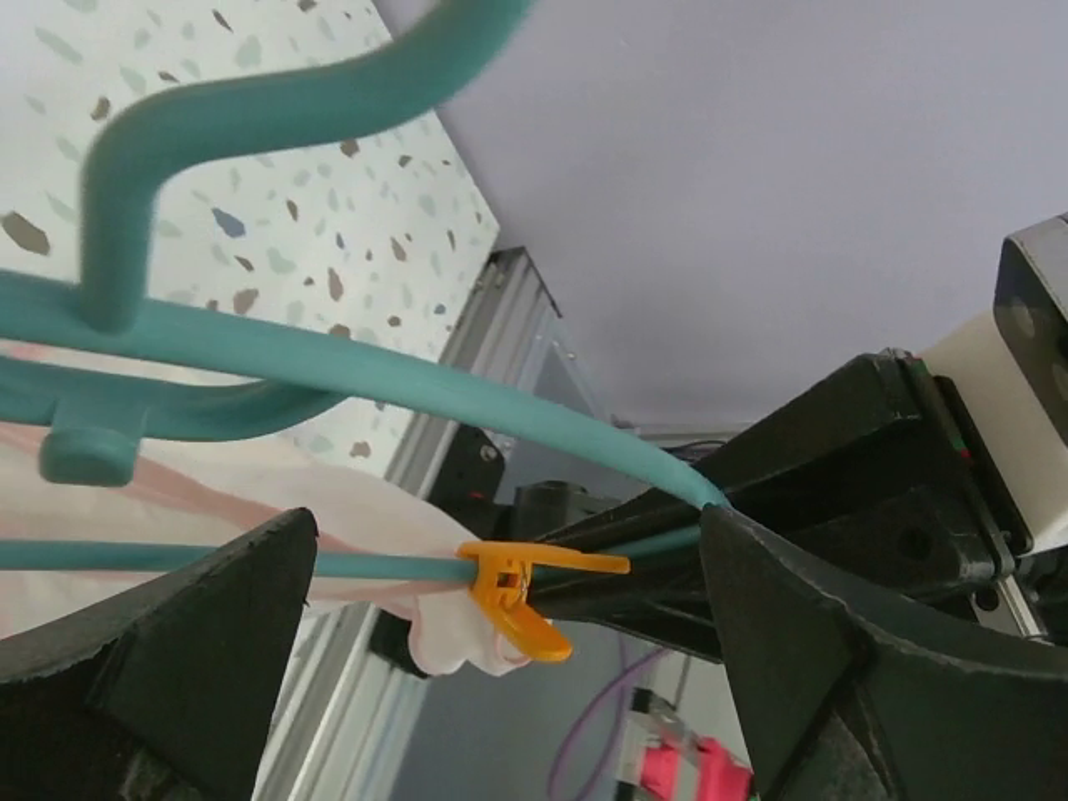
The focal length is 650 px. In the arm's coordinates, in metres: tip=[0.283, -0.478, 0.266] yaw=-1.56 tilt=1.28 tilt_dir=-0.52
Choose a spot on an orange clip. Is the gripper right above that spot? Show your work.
Orange clip: pixel (519, 594)
Spot straight below the gripper: (37, 501)
Error right in the image: about 0.040 m
Error up in the image: about -0.025 m
Image right, in the arm's axes = (cos(yaw), sin(yaw)) = (cos(-1.56), sin(-1.56)) = (0.011, -1.000)
Image up, in the arm's axes = (-sin(yaw), cos(yaw)) = (1.000, 0.011)
Move = error right * image right + error up * image up = 0.040 * (0.011, -1.000) + (-0.025) * (1.000, 0.011) = (-0.025, -0.040) m
Goal = tip + move = (0.283, -0.478) + (-0.025, -0.040) = (0.258, -0.518) m
Length of the move = sqrt((-0.025)^2 + (-0.040)^2) = 0.047 m
Lined up (within 0.02 m)? 0.047 >= 0.02, so no
